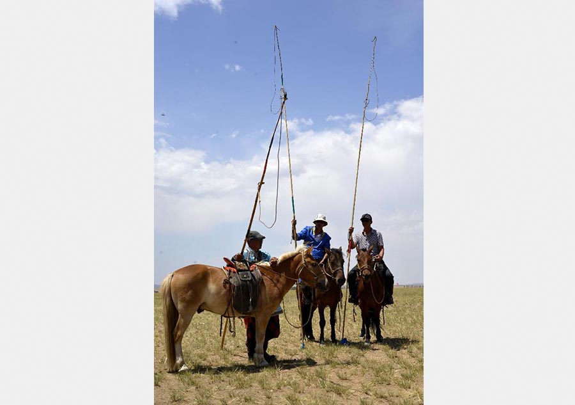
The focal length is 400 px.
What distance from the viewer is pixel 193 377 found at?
22.5 feet

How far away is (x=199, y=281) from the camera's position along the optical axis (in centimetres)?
733

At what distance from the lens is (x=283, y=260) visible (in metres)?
8.09

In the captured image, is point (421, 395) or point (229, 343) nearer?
point (421, 395)

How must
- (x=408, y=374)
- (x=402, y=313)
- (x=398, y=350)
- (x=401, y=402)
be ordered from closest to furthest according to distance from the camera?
(x=401, y=402), (x=408, y=374), (x=398, y=350), (x=402, y=313)

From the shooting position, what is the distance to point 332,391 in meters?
6.06

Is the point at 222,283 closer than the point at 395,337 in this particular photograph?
Yes

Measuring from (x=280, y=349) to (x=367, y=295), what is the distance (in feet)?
7.65

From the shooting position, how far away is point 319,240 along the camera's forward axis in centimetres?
938

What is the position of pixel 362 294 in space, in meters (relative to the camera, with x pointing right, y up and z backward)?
(1.71, -2.09, -9.19)

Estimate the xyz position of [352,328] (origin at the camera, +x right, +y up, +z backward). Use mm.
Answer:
(1946, -3740, -12008)

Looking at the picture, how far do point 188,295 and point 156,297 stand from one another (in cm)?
3083

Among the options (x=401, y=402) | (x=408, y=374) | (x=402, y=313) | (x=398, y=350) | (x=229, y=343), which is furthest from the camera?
(x=402, y=313)

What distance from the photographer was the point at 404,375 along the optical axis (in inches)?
260

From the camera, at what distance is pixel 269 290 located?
25.6 ft

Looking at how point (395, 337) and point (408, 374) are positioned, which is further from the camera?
point (395, 337)

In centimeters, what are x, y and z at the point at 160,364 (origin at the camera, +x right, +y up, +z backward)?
(-244, -311, -777)

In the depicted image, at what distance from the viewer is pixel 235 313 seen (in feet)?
25.0

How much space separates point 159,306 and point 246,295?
17381 millimetres

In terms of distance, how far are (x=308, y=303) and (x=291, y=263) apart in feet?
6.82

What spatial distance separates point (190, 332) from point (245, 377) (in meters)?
6.05

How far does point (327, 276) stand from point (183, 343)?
4118mm

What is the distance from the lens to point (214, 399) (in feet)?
19.1
